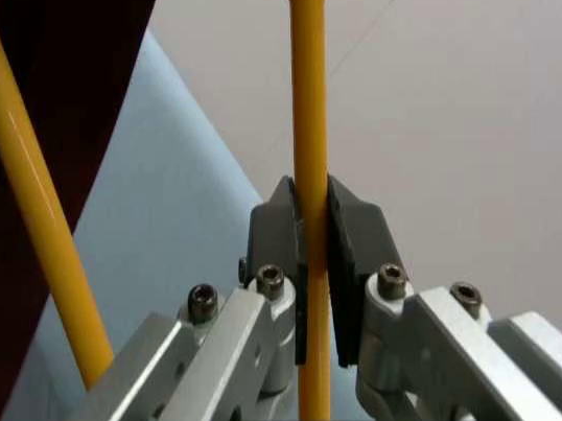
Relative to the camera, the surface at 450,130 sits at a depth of 61.0 cm.
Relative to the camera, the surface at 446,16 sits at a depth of 62.9 cm.
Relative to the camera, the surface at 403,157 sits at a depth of 62.5 cm.
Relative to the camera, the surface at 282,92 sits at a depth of 69.5 cm.
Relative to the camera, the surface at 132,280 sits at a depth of 53.9 cm.
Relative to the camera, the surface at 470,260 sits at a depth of 58.0 cm.
